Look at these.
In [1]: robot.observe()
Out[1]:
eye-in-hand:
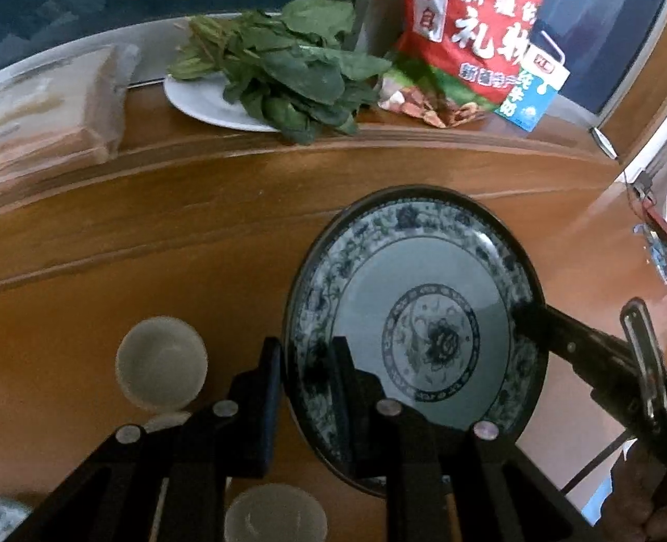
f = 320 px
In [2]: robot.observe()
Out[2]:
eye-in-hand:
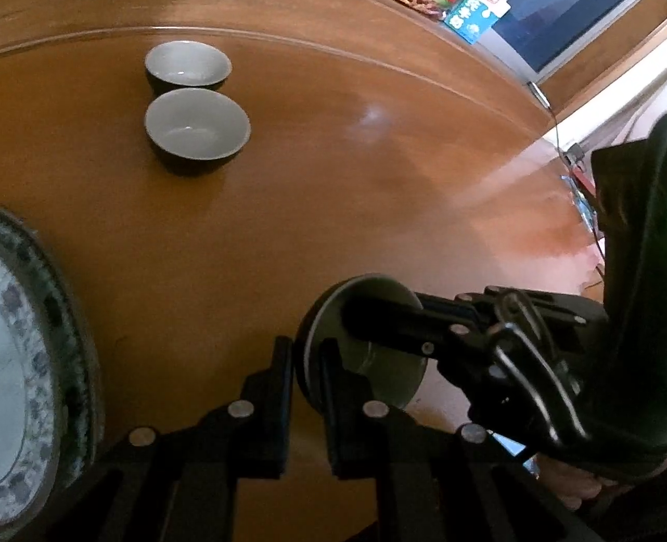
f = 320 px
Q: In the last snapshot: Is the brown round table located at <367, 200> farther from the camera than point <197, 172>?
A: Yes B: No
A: A
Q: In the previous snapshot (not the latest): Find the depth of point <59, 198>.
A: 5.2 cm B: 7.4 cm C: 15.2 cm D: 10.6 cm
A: C
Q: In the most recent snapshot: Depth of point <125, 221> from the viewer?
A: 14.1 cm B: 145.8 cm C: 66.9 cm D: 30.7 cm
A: A
